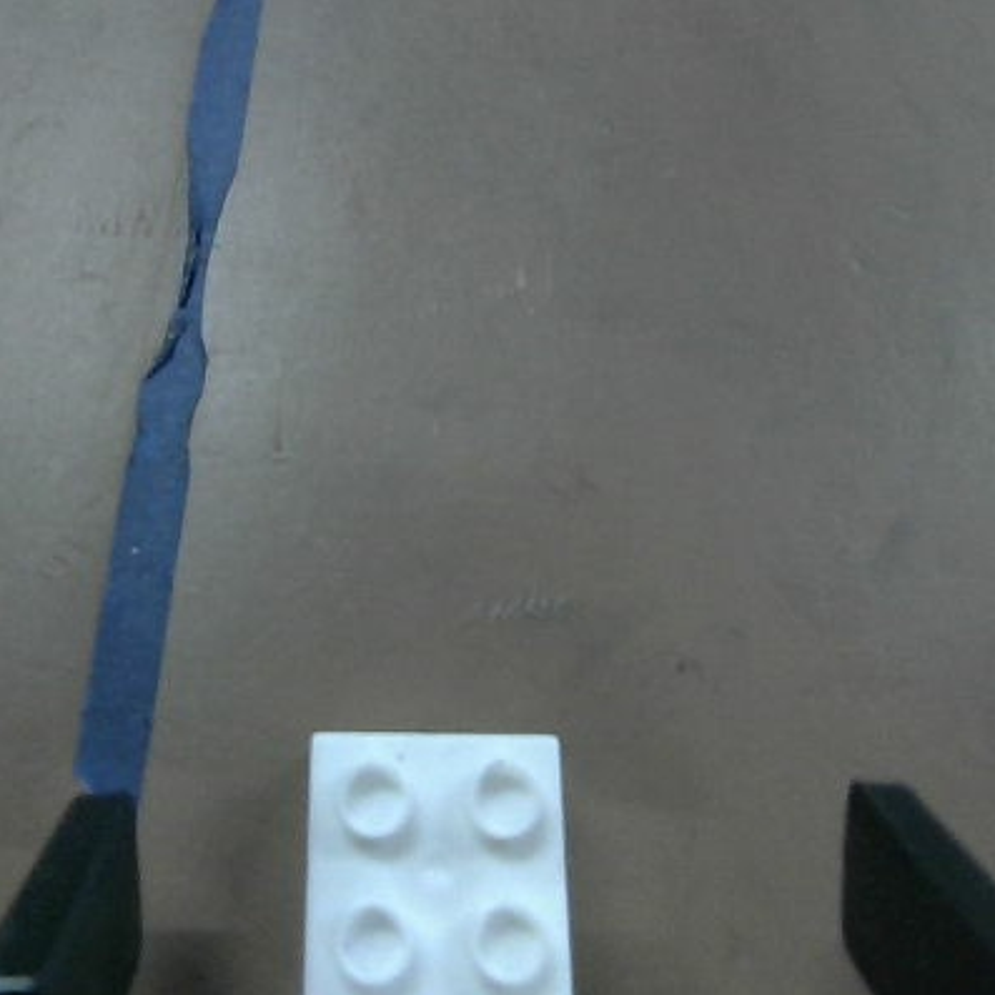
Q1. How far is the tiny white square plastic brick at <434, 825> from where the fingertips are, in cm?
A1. 1.9

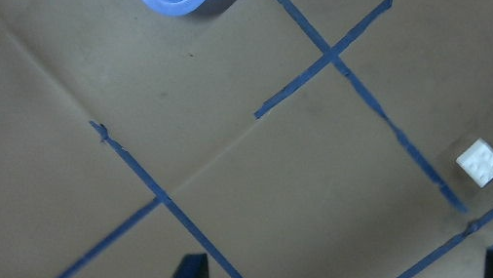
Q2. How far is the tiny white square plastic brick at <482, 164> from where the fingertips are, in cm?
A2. 33.6

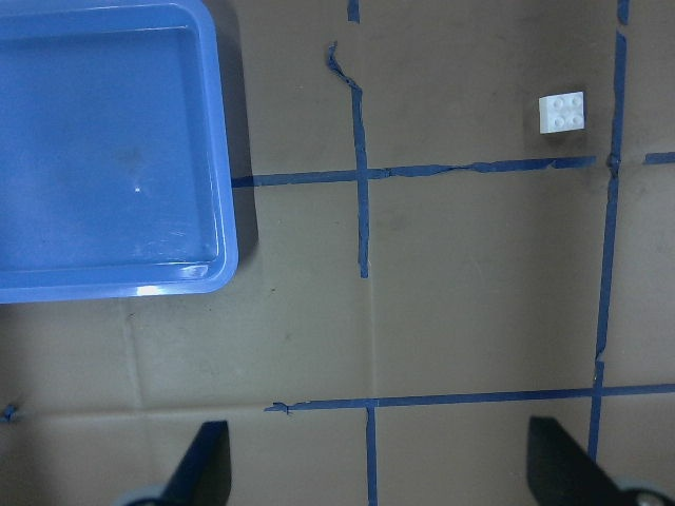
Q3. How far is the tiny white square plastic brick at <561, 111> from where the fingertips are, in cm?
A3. 37.2

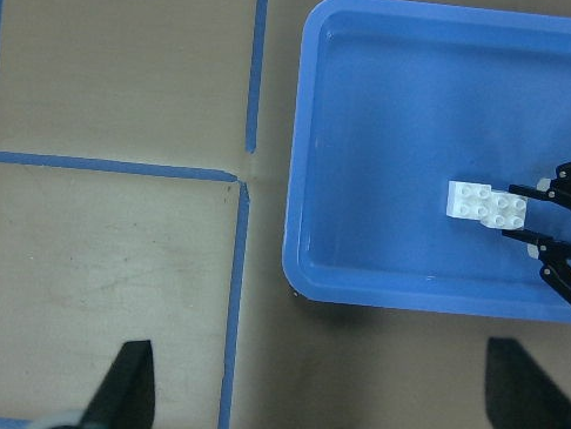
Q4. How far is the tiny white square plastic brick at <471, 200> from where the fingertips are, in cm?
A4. 36.0

